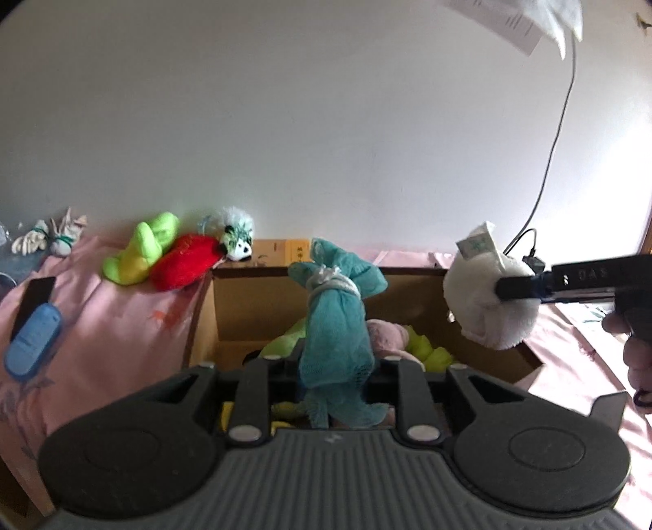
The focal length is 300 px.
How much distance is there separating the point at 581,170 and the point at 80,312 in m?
1.228

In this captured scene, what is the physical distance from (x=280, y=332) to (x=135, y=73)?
0.573 meters

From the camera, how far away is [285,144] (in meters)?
0.541

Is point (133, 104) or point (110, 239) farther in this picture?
point (110, 239)

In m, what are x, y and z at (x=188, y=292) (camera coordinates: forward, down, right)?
(0.470, 0.035, -0.250)

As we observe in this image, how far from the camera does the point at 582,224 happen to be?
2.458 feet

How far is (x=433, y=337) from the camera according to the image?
418 millimetres

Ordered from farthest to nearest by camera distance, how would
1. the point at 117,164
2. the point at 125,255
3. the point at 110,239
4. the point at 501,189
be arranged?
the point at 501,189 → the point at 110,239 → the point at 117,164 → the point at 125,255

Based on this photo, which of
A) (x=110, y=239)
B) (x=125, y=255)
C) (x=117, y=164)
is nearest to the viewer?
(x=125, y=255)

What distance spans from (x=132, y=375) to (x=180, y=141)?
0.434m

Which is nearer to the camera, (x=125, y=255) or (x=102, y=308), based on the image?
(x=102, y=308)

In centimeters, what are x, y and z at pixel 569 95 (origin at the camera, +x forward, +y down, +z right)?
(52.9, -47.3, 62.5)

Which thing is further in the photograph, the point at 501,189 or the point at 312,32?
the point at 501,189

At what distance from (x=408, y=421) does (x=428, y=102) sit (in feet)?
2.062

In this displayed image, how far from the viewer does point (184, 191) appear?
54.6 centimetres

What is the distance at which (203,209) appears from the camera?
0.573m

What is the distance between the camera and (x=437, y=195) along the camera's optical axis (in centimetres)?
64.1

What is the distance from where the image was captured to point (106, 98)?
0.411 metres

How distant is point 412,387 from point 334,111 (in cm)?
55.7

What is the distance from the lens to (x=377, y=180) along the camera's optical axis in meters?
0.605

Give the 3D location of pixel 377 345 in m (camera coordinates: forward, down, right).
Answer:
(0.287, 0.071, 0.039)

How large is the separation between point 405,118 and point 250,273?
1.457ft

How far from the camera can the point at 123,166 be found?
490mm
